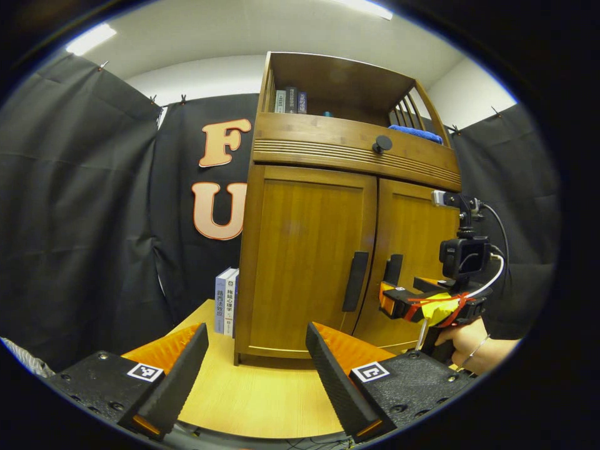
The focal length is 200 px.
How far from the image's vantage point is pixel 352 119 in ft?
2.60

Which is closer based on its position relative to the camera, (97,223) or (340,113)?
(97,223)

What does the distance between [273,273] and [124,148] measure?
1003 millimetres

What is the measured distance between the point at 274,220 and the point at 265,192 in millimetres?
69

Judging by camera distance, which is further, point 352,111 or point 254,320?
point 352,111

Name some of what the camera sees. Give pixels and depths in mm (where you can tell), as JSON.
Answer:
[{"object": "blue cloth", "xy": [415, 132], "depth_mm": 443}, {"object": "pale wooden tabletop", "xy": [261, 400]}]

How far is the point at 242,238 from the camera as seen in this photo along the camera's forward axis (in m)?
0.40

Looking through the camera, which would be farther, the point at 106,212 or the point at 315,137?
the point at 106,212

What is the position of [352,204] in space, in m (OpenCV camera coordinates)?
(0.112, -0.048, 0.413)

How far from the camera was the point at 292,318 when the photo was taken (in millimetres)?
410

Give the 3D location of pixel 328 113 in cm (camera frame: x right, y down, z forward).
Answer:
(13.2, -48.1, 65.6)

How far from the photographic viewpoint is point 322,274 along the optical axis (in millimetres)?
411

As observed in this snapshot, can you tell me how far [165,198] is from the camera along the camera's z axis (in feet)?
2.92

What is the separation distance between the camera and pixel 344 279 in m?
0.41

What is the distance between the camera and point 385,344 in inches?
17.07

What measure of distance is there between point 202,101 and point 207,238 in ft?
3.21

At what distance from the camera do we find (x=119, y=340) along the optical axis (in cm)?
53.0

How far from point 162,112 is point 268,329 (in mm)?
1471
